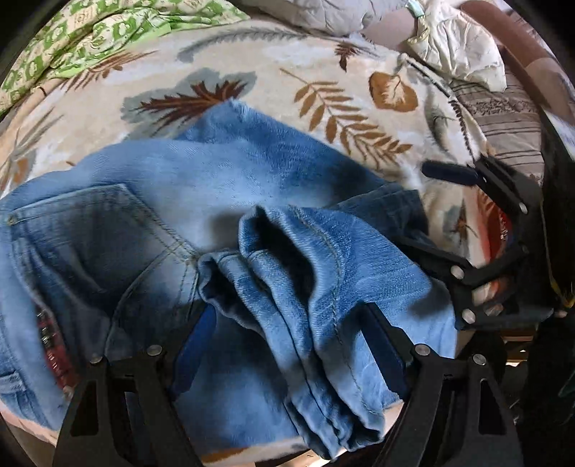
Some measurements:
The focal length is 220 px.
Query: Between the spot at column 334, row 376 and the leaf-print blanket located at column 323, row 72, which is at greater depth?
Result: The leaf-print blanket located at column 323, row 72 is farther.
Query: Can you tell how much farther the camera is from the spot at column 409, row 89 than from the spot at column 386, row 303?
Result: Estimated 19.0 centimeters.
Query: How far is the spot at column 286, row 275 from me, looking through this camera?
Result: 9.8 centimeters from the camera.
